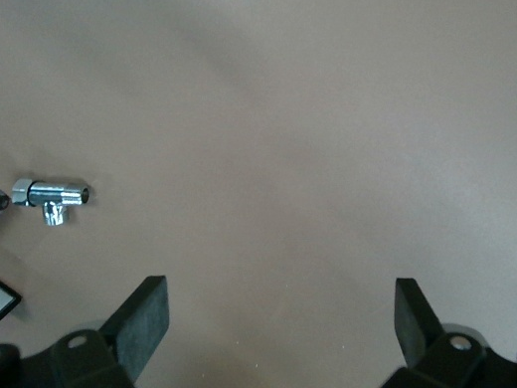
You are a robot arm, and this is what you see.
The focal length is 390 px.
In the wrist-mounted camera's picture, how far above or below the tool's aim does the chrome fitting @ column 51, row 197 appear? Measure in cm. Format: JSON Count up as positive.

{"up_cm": 0.8}

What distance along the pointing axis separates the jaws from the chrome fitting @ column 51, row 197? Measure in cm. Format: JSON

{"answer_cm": 17.5}

